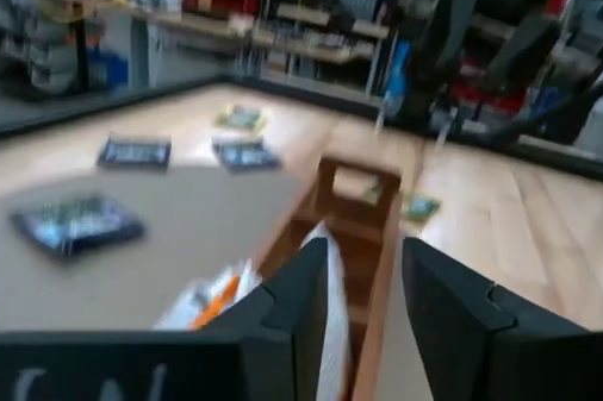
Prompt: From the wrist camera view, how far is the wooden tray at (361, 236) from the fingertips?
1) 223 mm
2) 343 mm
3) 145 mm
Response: 3

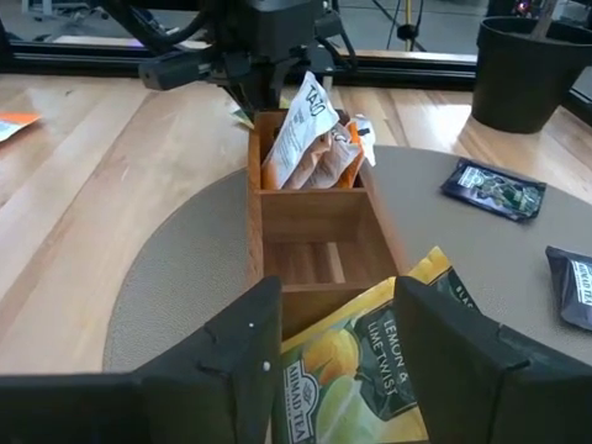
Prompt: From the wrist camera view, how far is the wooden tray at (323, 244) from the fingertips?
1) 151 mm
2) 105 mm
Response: 1

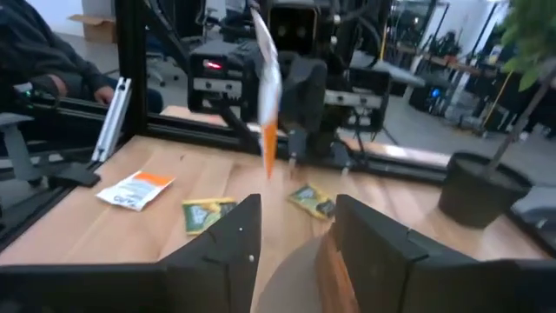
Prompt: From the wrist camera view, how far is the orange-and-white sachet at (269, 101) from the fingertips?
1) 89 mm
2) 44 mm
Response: 1

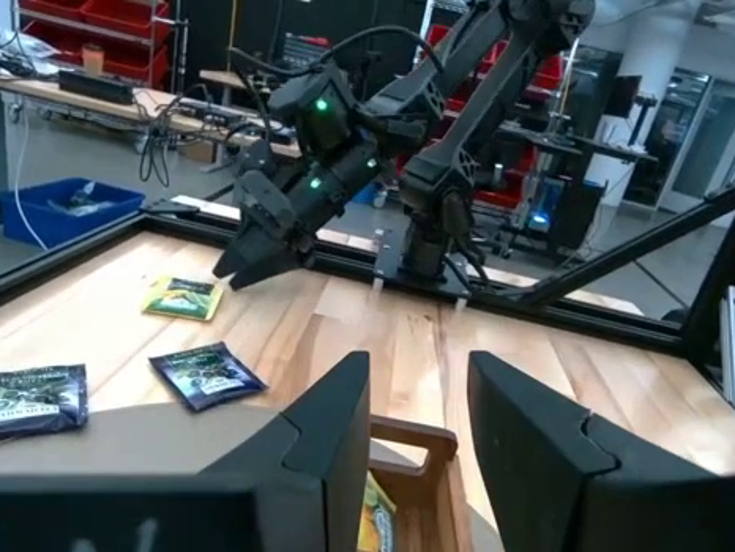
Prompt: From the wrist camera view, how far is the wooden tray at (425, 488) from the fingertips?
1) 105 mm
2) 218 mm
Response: 2

